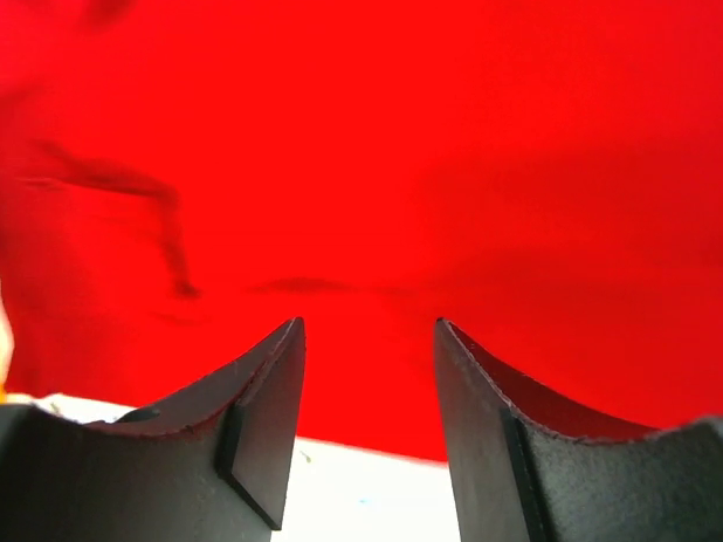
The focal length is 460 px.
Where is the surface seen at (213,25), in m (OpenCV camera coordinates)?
(-0.087, -0.144, 0.271)

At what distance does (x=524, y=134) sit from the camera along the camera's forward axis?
0.687 ft

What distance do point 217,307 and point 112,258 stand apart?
0.11m

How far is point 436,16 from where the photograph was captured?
21.5 cm

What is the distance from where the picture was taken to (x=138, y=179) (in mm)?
329

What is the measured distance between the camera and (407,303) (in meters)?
0.26

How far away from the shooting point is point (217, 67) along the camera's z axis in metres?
0.28

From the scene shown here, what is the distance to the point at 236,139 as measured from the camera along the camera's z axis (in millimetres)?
282

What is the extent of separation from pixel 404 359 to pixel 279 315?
8.8cm

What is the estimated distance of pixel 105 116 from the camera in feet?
1.08

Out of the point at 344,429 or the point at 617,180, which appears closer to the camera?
the point at 617,180

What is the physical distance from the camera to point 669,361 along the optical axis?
20.3 centimetres

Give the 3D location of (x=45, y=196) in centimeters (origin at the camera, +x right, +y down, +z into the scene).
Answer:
(-26.1, -6.2, 38.2)

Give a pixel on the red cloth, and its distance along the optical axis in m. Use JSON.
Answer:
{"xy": [410, 139], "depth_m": 0.234}

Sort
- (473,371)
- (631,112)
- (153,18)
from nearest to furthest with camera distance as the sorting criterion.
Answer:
(473,371)
(631,112)
(153,18)

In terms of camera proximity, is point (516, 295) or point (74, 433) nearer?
point (74, 433)

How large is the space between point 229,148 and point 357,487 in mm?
236

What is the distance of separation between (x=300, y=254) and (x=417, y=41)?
0.13 m
